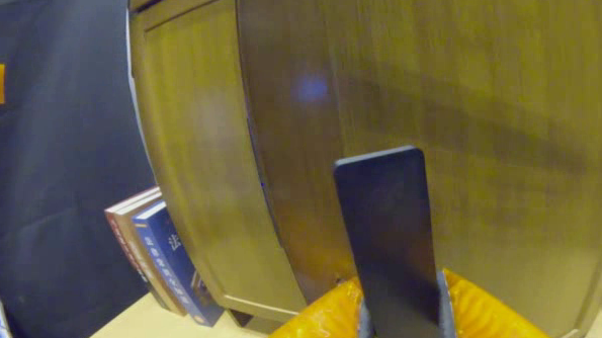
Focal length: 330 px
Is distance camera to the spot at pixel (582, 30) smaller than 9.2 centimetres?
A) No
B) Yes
A
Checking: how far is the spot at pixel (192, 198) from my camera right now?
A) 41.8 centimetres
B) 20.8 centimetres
A
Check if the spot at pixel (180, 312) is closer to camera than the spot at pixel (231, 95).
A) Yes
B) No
B
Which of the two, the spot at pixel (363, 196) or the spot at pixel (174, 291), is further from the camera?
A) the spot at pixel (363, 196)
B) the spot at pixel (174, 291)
B
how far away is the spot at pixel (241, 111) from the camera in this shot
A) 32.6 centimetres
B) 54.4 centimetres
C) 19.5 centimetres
A
